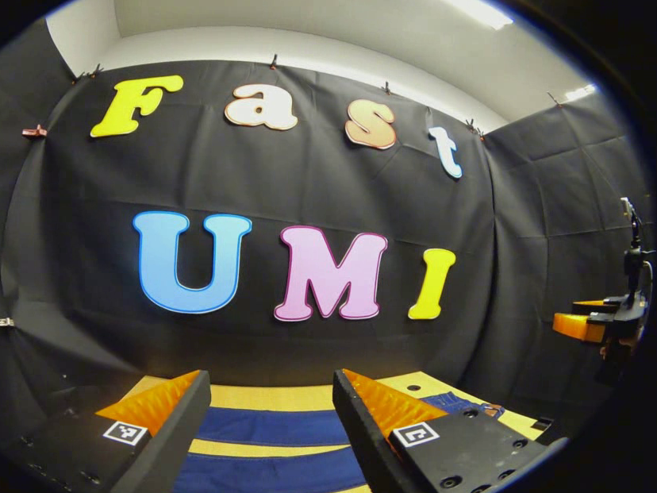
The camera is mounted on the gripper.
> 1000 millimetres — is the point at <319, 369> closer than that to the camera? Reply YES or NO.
YES.
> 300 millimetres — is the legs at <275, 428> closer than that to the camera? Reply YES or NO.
NO.
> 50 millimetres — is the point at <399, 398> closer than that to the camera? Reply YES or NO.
NO.
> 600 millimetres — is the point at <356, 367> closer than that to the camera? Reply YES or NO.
NO.
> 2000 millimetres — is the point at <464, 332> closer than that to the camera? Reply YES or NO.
YES.
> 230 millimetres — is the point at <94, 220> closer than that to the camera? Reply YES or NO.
NO.
